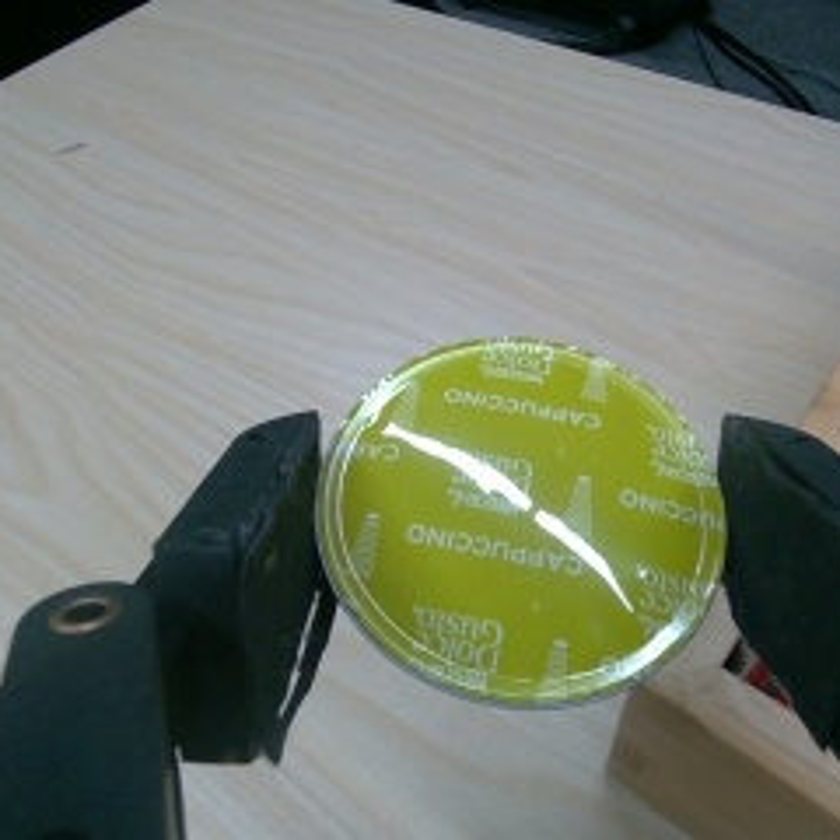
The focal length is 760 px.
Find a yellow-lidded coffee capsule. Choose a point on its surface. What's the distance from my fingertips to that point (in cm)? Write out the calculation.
Where the fingertips would meet: at (513, 478), depth: about 11.2 cm
Yellow-lidded coffee capsule: at (519, 505), depth: about 9.2 cm
Forward = object depth - fingertip depth = 9.2 - 11.2 = -2.0 cm
Right of the fingertips: about -0.1 cm
Down from the fingertips: about 0.2 cm
Straight-line distance = sqrt(forward^2 + right^2 + down^2) = sqrt((-2.0)^2 + (-0.1)^2 + 0.2^2) = 2.0 cm
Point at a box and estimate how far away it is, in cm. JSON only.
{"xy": [719, 761], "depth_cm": 14.6}
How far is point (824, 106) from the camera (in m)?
1.438
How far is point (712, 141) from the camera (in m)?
0.371
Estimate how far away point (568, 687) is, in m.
0.082
